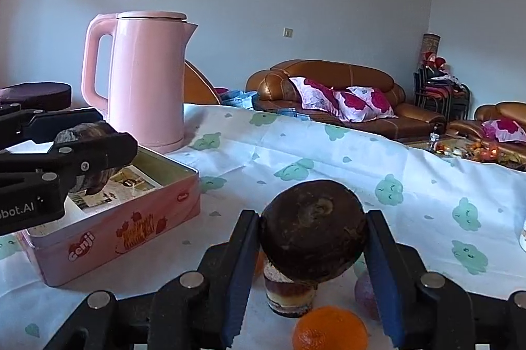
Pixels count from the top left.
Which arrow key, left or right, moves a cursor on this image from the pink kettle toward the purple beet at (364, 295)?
right
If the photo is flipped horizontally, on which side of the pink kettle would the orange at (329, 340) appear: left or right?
left
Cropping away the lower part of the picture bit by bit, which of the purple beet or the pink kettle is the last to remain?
the pink kettle
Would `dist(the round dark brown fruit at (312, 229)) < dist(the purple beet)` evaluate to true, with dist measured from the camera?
yes
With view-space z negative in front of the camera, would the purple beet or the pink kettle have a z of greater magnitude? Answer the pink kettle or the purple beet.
the pink kettle
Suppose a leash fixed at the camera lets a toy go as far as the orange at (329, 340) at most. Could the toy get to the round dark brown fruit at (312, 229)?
yes
